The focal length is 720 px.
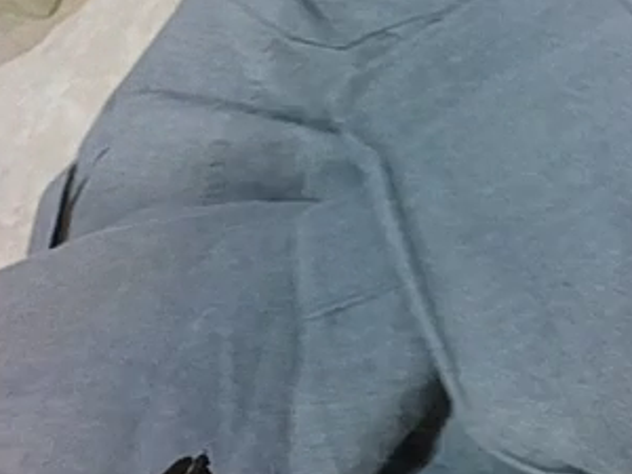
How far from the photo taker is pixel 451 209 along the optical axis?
0.804 feet

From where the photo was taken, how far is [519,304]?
8.36 inches

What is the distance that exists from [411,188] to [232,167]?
0.10 m

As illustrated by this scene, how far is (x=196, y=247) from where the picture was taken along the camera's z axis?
28.9 centimetres

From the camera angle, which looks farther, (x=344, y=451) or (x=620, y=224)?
(x=344, y=451)

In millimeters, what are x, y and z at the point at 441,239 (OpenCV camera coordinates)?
(42, 1, 240)

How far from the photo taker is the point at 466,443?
0.845 ft

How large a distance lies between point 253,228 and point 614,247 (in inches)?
5.81

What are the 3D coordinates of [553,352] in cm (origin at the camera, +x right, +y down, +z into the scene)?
(6.6, 3.4, 19.7)

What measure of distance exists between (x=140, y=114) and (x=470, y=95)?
189 mm

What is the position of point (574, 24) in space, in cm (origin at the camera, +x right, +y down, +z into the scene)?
(9.6, -7.9, 24.9)

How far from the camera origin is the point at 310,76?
333 millimetres

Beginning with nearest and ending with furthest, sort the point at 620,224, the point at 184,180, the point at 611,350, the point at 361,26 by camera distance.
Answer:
1. the point at 611,350
2. the point at 620,224
3. the point at 361,26
4. the point at 184,180

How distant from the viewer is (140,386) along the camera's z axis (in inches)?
10.26

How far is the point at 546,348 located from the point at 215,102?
8.59 inches

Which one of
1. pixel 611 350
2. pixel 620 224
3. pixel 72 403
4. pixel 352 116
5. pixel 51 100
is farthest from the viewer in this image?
pixel 51 100

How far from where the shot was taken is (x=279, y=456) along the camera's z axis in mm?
246

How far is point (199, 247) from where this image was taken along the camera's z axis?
28.9 cm

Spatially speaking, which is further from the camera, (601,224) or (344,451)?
(344,451)

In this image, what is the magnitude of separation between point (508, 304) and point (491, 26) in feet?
0.38

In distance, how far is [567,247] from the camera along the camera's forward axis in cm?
21.7

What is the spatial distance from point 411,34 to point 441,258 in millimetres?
100

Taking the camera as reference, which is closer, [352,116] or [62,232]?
[352,116]
